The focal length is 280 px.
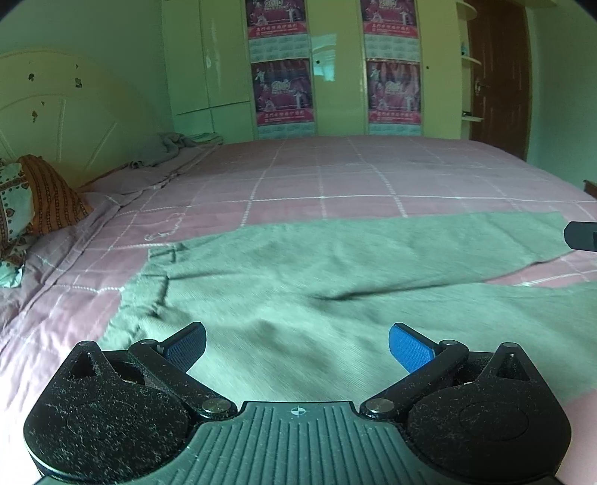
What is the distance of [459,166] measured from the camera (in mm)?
736

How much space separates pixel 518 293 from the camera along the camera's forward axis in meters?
0.26

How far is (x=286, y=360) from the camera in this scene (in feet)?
0.76

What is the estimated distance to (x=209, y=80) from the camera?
60.20 inches

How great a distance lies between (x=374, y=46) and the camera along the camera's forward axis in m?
1.39

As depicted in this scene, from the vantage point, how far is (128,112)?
111.1 cm

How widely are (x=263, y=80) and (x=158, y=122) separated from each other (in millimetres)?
723

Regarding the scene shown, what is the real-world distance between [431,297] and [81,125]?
1.28 metres

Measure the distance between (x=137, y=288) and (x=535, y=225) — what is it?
0.70 m

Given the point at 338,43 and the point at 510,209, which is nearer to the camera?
the point at 510,209

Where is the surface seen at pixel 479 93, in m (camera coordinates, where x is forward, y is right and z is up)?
(1.848, 1.691, 1.541)

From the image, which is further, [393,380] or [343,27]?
[343,27]

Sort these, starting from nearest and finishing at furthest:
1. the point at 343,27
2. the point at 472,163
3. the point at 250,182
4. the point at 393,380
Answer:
the point at 393,380, the point at 250,182, the point at 472,163, the point at 343,27

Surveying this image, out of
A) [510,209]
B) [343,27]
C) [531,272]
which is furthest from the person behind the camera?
[343,27]

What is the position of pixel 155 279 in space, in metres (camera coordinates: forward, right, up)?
(0.330, -0.184, -0.026)

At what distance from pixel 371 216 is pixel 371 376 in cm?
33.2

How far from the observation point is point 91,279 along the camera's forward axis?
39.9 cm

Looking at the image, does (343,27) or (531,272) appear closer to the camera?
(531,272)

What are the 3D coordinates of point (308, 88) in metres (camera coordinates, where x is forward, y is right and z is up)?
(1.576, 0.073, 1.112)

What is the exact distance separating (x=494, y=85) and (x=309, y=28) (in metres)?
1.86

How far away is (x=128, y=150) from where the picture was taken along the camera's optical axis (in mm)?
1138

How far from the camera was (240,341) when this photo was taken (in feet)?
0.81

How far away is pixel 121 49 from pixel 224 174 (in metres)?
1.11
